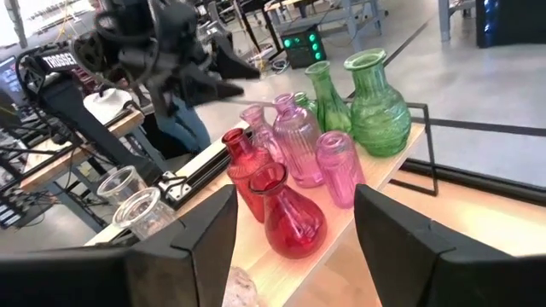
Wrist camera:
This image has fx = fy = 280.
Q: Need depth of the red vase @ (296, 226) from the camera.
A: The range from the camera to the red vase @ (296, 226) is 28.6 centimeters.
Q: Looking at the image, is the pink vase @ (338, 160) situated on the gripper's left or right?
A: To line up with the pink vase @ (338, 160), the gripper must shift right.
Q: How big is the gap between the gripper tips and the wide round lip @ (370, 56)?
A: Measured at the fingertips, my distance to the wide round lip @ (370, 56) is 27.5 centimeters.
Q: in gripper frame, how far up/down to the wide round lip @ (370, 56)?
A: The up/down move of the end effector in its own frame that lines it up with the wide round lip @ (370, 56) is 4.6 centimeters up.
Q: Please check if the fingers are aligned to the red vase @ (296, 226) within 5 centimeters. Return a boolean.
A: False
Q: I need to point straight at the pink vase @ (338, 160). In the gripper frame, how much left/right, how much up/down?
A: To center the pink vase @ (338, 160) on the tool axis, the gripper moves 6.2 centimeters right and 6.1 centimeters down.
